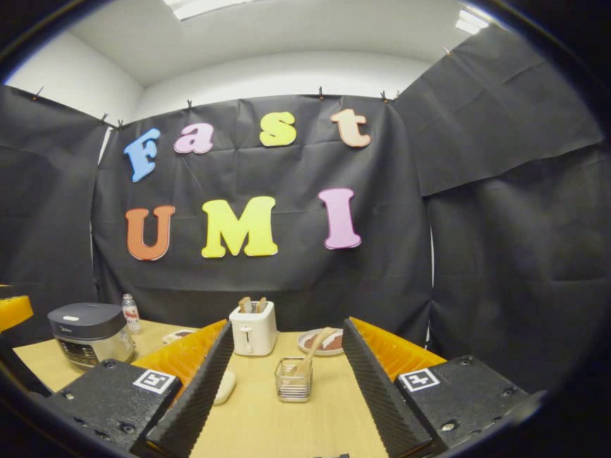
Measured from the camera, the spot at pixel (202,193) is 104.3 cm away.
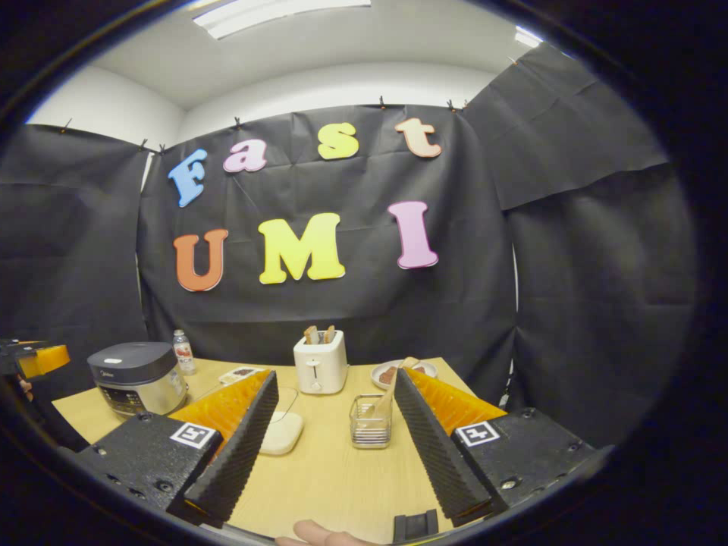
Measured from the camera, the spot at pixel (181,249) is 93.9 cm away.
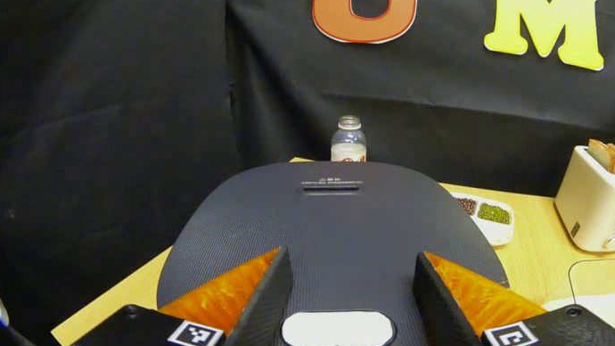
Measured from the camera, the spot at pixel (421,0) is 53.3 cm away.
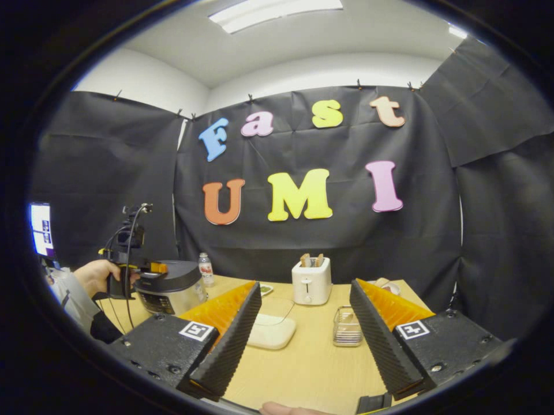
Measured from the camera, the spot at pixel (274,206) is 105.2 cm away.
